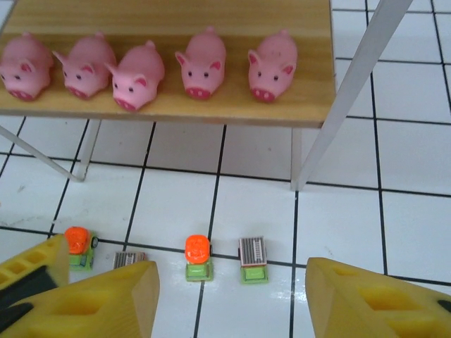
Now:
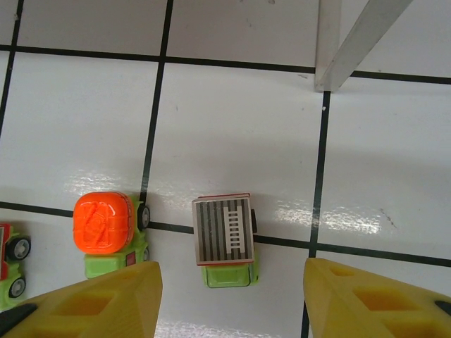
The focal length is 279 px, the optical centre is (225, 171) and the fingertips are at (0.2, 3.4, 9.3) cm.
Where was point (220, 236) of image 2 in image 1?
[251, 252]
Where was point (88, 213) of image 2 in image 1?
[193, 243]
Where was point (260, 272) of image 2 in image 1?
[268, 277]
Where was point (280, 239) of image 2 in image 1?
[277, 261]
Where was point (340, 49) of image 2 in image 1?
[301, 167]
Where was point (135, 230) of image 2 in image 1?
[209, 255]
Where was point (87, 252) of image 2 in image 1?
[190, 261]
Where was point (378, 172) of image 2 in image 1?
[323, 228]
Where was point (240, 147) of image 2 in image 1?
[256, 216]
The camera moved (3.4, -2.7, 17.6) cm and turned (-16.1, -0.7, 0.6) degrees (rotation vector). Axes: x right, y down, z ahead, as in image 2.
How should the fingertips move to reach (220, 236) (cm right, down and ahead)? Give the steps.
In image 1: (251, 252)
Lens distortion: small
Without the rotation = (251, 252) rotated by (16.1, 0.7, -0.6) degrees = (254, 171)
Shift in y = 171 - 236 = -65 px
Pixels from centre = 171 - 171 = 0 px
Depth = (focal length * move down - pixels from centre * move ahead) / shift = (279 * (-2.7) - 0 * 17.6) / (-65) = (-753.3 - 0) / (-65) = -753.3 / (-65) = 11.6 cm
Right of the camera = (x - centre x) * depth / focal length = (220 - 225) * 11.6 / 279 = -0.2 cm
Down from the camera = (y - centre y) * depth / focal length = (236 - 171) * 11.6 / 279 = 2.7 cm
Offset = (right, down, depth) - fingertips = (-0.2, 2.7, 11.6) - (0.2, 3.4, 9.3) = (-0.4, -0.7, 2.3) cm
Is that point where the fingertips would close? no
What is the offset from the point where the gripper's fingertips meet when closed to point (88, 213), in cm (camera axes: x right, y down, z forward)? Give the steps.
In image 1: (193, 243)
Lens distortion: small
Without the rotation = (193, 243) rotated by (16.1, 0.7, -0.6) degrees = (198, 163)
Shift in x = 198 - 88 = 110 px
Pixels from centre = 198 - 225 = -27 px
Depth = (focal length * move right - pixels from centre * move ahead) / shift = (279 * 3.4 - (-27) * 17.6) / 110 = (948.6 - (-475.2)) / 110 = 1423.8 / 110 = 12.9 cm
Right of the camera = (x - centre x) * depth / focal length = (88 - 225) * 12.9 / 279 = -6.3 cm
Down from the camera = (y - centre y) * depth / focal length = (213 - 171) * 12.9 / 279 = 1.9 cm
Offset = (right, down, depth) - fingertips = (-6.3, 1.9, 12.9) - (0.2, 3.4, 9.3) = (-6.5, -1.5, 3.6) cm
Is that point where the fingertips would close? no
